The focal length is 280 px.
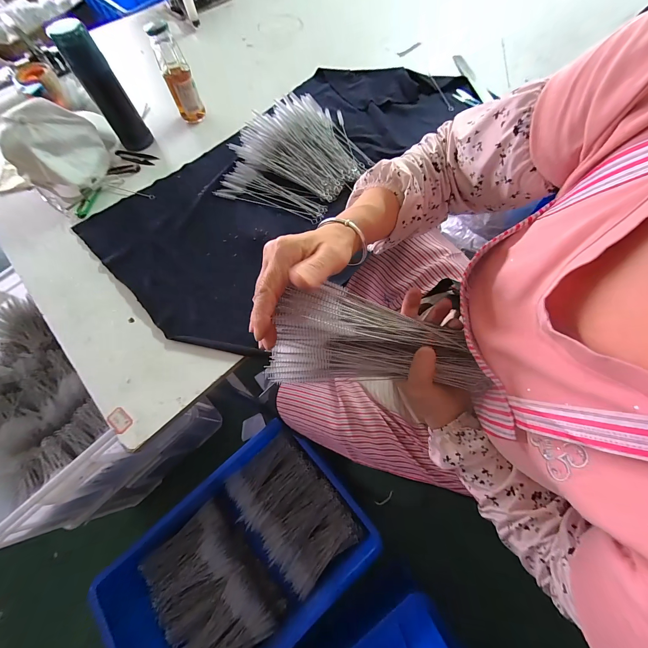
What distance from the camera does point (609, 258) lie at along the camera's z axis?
0.16 m

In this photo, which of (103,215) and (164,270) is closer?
(164,270)

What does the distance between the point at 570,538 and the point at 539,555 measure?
0.04 meters

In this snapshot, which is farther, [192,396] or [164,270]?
[164,270]

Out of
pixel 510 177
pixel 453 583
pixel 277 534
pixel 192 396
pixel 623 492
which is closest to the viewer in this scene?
pixel 623 492

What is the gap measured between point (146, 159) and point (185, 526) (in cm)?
98.0

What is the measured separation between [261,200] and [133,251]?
10.09 inches

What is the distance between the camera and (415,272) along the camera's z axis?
57.5 centimetres

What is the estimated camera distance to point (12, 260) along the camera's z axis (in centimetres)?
52.3

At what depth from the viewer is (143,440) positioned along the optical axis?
15.03 inches

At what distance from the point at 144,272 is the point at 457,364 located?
20.38 inches

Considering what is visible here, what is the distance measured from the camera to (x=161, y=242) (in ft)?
1.70

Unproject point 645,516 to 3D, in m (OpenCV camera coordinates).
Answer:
(0.162, 0.097, 0.140)

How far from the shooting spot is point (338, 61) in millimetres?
1324

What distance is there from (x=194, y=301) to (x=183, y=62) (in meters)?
0.55

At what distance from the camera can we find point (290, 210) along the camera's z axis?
0.54m

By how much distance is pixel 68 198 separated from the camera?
0.55 m

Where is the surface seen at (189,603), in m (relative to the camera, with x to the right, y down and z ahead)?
(-0.358, 0.744, 0.740)

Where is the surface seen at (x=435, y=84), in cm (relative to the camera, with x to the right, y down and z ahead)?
(26.8, -57.7, 67.1)

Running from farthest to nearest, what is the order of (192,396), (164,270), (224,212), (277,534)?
(277,534) → (224,212) → (164,270) → (192,396)

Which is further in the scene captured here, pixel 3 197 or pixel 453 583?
pixel 453 583

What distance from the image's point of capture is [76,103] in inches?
27.11

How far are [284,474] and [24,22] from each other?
234.9cm
